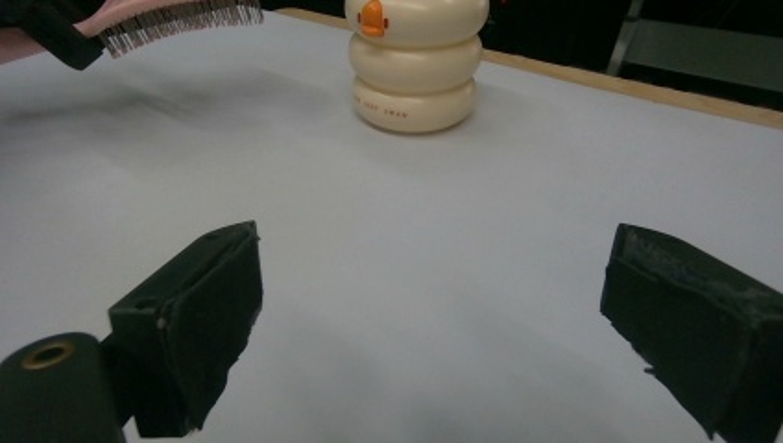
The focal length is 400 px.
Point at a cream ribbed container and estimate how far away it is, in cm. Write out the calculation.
Pixel: (414, 50)
Opposite edges: (353, 66), (477, 66)
Size in pixels = 477 - 353 = 124 px
Real size ≈ 9.0 cm
Distance from the camera = focal length × real size / size in pixels = 400 × 9.0 / 124 = 29.0 cm
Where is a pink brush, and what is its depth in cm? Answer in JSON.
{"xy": [128, 23], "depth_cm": 28.5}
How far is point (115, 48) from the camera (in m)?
0.294
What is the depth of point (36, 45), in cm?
28.3
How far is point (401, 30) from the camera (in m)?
0.258
